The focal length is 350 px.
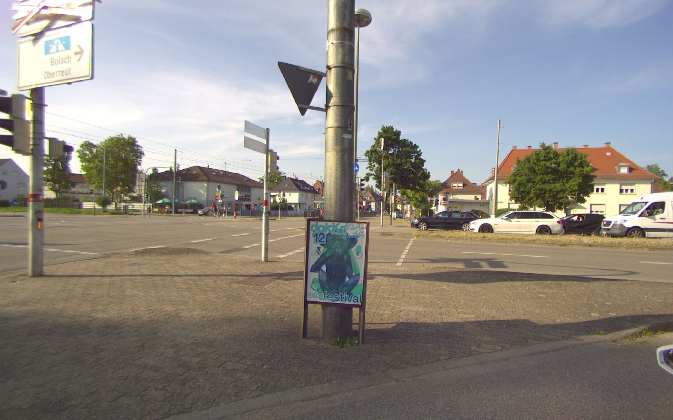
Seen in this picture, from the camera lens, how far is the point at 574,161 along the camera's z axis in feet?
124

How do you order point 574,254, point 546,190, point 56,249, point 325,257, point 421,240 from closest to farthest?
point 325,257 → point 56,249 → point 574,254 → point 421,240 → point 546,190

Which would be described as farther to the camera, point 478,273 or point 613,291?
point 478,273

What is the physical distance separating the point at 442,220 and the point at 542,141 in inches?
950

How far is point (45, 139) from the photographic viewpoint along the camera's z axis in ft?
21.3

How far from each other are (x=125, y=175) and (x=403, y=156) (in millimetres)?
54888

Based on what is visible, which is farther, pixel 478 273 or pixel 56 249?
pixel 56 249

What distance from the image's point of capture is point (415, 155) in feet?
174

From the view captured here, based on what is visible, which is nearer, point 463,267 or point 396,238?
point 463,267

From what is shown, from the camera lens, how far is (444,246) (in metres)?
12.7

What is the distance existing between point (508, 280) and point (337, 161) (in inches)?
186

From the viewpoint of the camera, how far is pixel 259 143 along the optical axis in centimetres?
867

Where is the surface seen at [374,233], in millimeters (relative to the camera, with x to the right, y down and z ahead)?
(1833, 1050, 18025)

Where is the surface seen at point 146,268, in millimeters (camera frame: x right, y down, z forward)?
(-4038, 1140, 7244)

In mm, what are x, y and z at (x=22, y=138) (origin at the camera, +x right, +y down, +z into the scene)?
(-5804, -1317, 6332)

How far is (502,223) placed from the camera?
1969cm

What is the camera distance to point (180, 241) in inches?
496

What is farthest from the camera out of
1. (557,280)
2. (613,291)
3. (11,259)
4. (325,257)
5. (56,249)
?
(56,249)

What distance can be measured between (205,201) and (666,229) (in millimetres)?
68424

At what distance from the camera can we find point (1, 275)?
630 cm

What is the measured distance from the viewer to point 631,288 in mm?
6244

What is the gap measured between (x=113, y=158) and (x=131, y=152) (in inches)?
132

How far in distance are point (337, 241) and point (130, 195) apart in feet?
290
